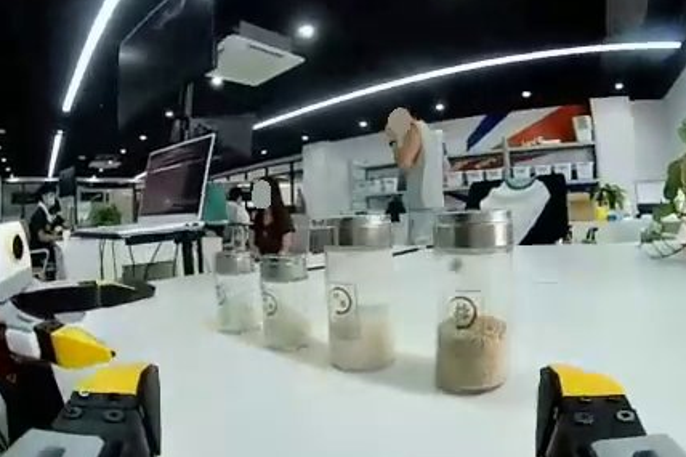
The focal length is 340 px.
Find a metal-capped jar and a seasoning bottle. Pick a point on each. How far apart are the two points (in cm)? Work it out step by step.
Metal-capped jar: pixel (282, 271), depth ≈ 29.6 cm
Seasoning bottle: pixel (472, 239), depth ≈ 19.3 cm
Difference in the image plane ≈ 13.6 cm
Depth difference = 29.6 - 19.3 = 10.3 cm
Straight-line distance = sqrt(difference in the image plane^2 + depth difference^2) = sqrt(13.6^2 + 10.3^2) = 17.1 cm
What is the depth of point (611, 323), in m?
0.269
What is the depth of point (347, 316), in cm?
24.9
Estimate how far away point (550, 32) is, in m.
3.024
